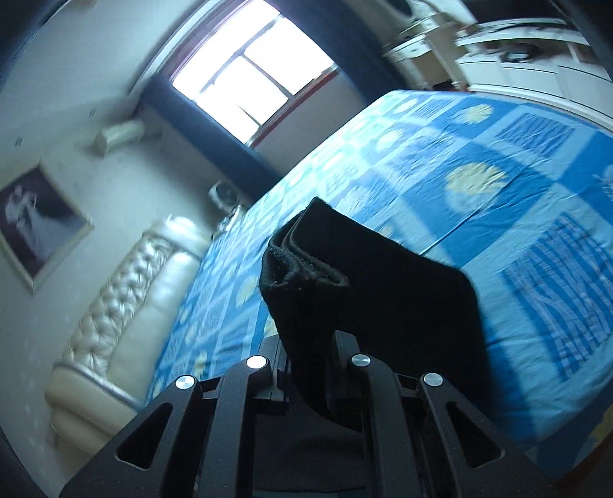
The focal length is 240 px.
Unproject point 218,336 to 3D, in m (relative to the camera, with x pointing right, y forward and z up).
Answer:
(-0.305, 0.705, -0.261)

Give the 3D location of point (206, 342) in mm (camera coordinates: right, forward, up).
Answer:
(-376, 751, -305)

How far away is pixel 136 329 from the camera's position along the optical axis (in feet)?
3.530

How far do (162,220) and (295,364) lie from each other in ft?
7.193

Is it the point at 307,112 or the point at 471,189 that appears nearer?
the point at 471,189

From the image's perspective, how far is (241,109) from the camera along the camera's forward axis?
105.99 inches

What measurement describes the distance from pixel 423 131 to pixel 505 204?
1.393 ft

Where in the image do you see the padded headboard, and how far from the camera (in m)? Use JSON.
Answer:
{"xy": [127, 307], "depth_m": 1.133}

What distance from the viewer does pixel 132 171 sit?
201.3 cm

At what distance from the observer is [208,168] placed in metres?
2.924

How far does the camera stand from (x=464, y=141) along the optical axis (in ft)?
1.305

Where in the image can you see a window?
[249,73]

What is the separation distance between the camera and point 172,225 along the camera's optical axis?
1.788 metres

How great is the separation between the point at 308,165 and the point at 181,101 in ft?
8.208

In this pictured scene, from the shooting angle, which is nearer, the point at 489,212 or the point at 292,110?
the point at 489,212

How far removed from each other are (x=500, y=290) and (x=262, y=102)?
11.105ft

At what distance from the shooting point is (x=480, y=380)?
163 mm

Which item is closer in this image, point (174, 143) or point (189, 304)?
point (189, 304)

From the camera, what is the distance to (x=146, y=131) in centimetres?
241.6
